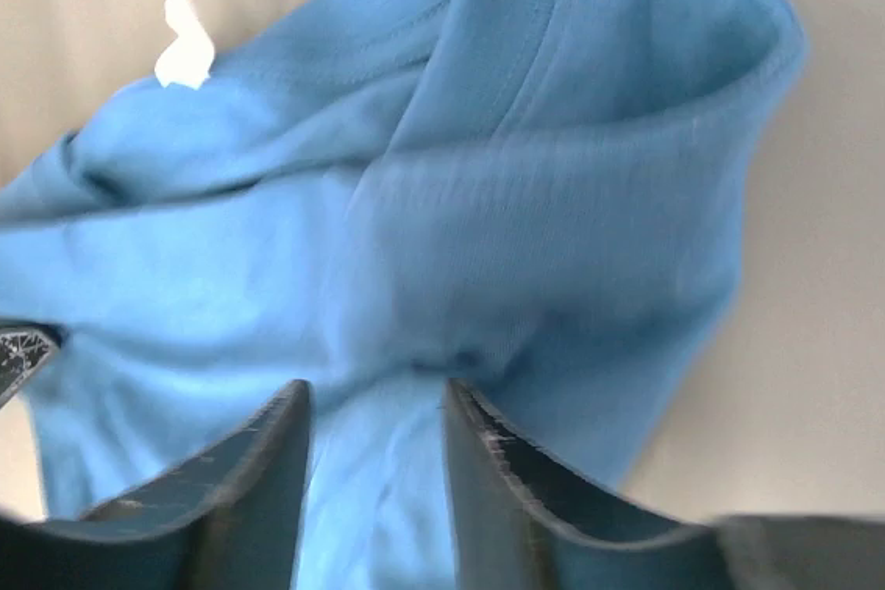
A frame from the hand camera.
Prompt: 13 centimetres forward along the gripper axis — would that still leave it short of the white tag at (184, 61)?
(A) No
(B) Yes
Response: A

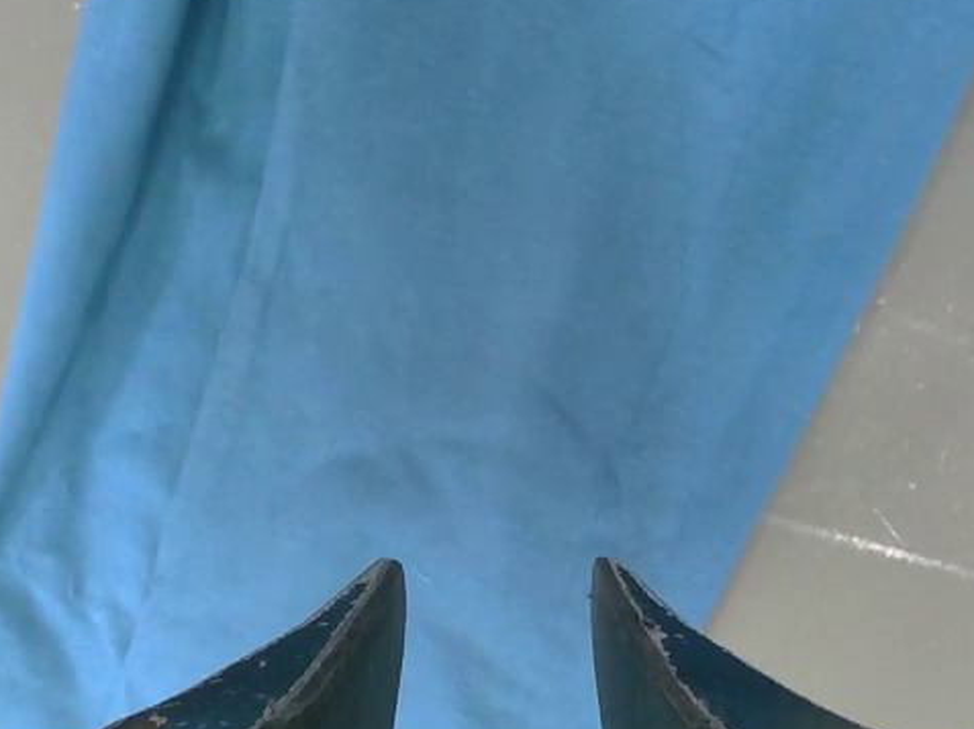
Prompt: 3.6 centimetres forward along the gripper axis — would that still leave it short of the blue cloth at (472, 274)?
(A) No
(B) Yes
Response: B

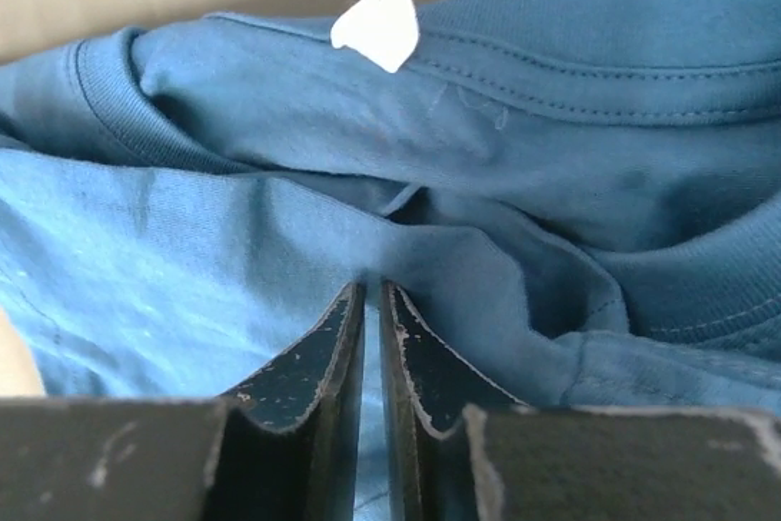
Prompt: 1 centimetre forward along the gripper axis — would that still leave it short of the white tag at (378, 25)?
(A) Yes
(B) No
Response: A

